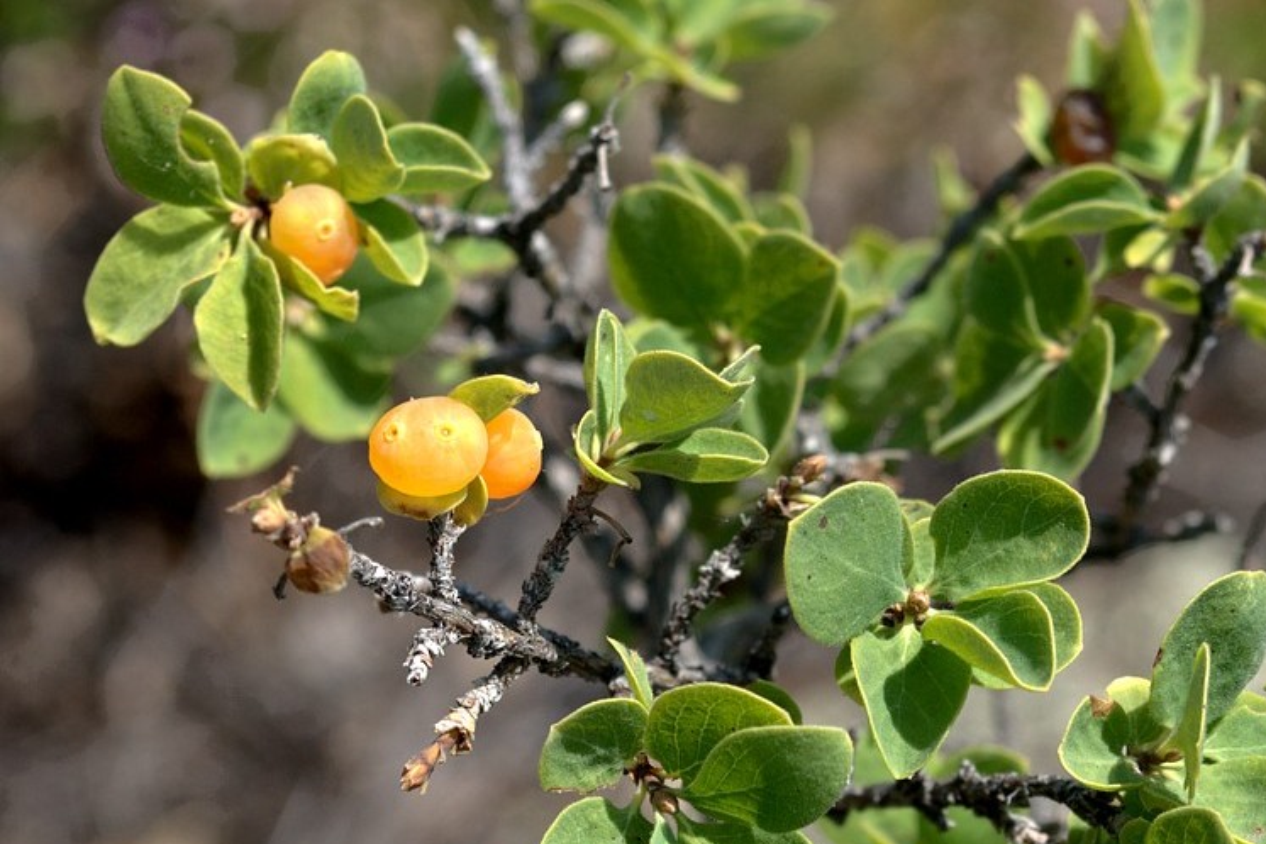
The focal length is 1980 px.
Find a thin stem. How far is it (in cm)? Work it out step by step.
Pixel: (1183, 385)
Edge pixels: (1116, 551), (1251, 233)
Apparent size = √((1251 - 1116)² + (551 - 233)²) = 345 px
True size ≈ 3.8 cm
Distance from the camera = focal length · true size / apparent size = 1980 · 3.8 / 345 = 21.8 cm
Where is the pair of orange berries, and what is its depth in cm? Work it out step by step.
Pixel: (453, 449)
Edge pixels: (370, 443), (539, 455)
Apparent size = √((539 - 370)² + (455 - 443)²) = 169 px
True size ≈ 1.4 cm
Distance from the camera = focal length · true size / apparent size = 1980 · 1.4 / 169 = 16.4 cm
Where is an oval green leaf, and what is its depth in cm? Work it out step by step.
Pixel: (243, 324)
Edge pixels: (241, 234), (251, 407)
Apparent size = √((251 - 241)² + (407 - 234)²) = 173 px
True size ≈ 1.6 cm
Distance from the camera = focal length · true size / apparent size = 1980 · 1.6 / 173 = 18.3 cm
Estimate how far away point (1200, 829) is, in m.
0.153
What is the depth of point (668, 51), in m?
0.244
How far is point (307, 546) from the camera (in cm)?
15.3
